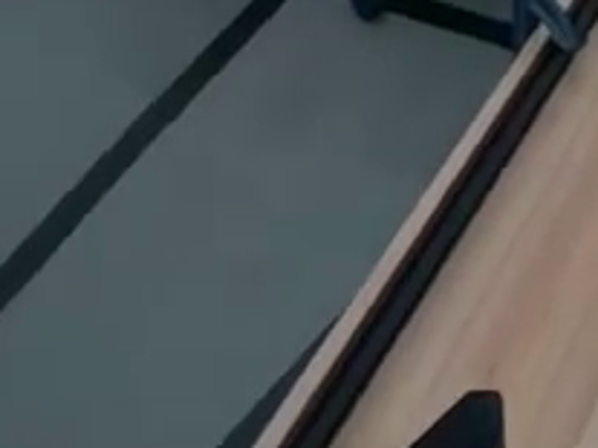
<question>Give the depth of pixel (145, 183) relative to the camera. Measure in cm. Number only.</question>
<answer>200.0</answer>
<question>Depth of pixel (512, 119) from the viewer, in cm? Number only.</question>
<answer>69.1</answer>
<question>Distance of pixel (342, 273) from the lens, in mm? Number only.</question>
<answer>1751</answer>
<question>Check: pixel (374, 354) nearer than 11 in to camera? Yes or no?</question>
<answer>no</answer>
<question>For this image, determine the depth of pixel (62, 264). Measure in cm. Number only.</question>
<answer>191.0</answer>
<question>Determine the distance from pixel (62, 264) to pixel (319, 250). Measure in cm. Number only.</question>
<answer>49.2</answer>
